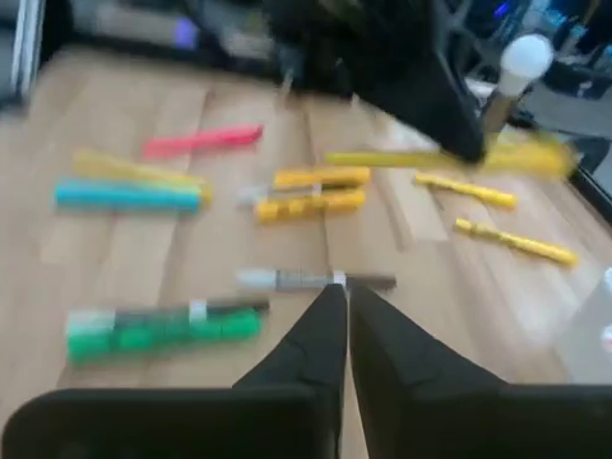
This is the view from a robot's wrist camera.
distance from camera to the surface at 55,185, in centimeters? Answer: Estimated at 37.0 centimeters.
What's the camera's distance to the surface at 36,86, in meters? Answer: 0.484 meters.
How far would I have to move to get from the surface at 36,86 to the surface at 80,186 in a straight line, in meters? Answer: About 0.222 meters.
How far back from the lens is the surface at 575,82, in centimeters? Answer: Its depth is about 378.8 centimeters.
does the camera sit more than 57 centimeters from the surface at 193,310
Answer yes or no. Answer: no
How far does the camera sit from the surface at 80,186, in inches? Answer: Close to 13.9 inches.
